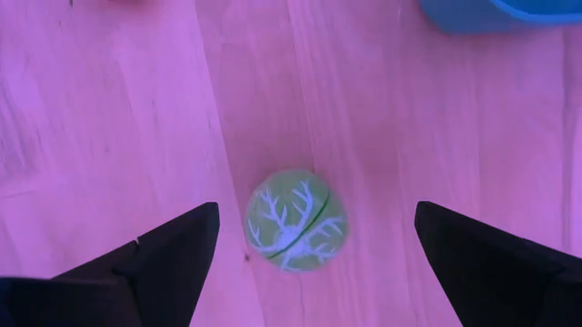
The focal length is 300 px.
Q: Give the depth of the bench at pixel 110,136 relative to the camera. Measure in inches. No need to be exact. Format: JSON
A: {"result_in": 6}
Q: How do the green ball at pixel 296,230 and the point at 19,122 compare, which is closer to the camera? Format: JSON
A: {"result": "green ball at pixel 296,230"}
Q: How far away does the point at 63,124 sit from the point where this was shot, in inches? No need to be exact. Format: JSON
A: {"result_in": 6}
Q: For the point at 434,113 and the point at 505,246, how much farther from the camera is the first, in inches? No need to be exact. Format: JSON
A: {"result_in": 4}
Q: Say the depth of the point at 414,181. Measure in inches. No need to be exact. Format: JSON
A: {"result_in": 7}
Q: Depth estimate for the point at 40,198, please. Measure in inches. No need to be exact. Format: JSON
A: {"result_in": 7}
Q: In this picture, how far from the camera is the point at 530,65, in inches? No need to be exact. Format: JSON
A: {"result_in": 6}
